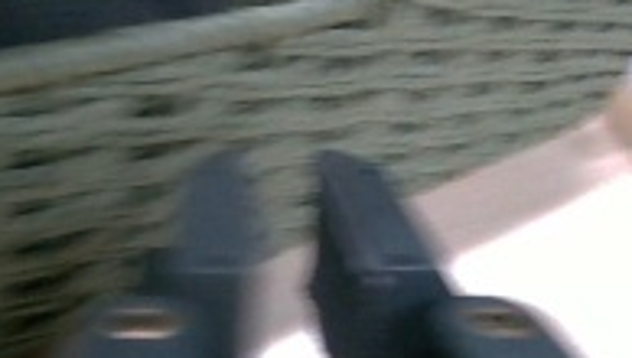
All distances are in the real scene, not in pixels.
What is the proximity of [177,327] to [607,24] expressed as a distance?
202mm

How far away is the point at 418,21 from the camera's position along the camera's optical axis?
16.9cm

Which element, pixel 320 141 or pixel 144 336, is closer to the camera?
pixel 144 336

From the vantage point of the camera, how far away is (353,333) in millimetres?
79

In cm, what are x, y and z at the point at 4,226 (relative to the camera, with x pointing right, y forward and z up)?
(-5.7, 12.3, -0.9)

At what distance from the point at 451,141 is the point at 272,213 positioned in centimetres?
6.5

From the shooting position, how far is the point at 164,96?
13.0cm

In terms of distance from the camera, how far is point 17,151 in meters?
0.115

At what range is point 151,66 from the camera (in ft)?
0.407

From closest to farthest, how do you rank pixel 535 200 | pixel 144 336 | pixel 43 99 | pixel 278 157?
pixel 144 336 < pixel 43 99 < pixel 278 157 < pixel 535 200

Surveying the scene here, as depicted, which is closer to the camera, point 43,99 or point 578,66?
point 43,99

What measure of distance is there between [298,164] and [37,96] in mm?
73

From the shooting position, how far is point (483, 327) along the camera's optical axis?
7.4 centimetres

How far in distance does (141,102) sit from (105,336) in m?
0.068

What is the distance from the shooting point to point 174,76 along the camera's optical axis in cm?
12.9

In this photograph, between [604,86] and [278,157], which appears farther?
[604,86]

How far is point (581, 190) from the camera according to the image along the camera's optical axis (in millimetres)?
246

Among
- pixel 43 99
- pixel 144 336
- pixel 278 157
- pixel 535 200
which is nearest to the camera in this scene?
pixel 144 336

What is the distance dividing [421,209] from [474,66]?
0.144ft

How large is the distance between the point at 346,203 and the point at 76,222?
0.068 meters

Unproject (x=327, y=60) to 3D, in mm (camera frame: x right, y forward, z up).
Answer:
(2, 156, 26)

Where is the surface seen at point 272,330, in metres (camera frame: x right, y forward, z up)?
(-0.011, 0.168, -0.036)

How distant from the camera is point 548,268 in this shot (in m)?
0.215
